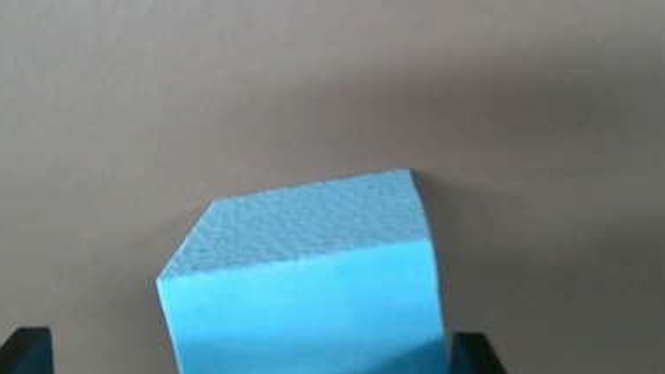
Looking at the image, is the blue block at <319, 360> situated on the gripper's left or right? Right
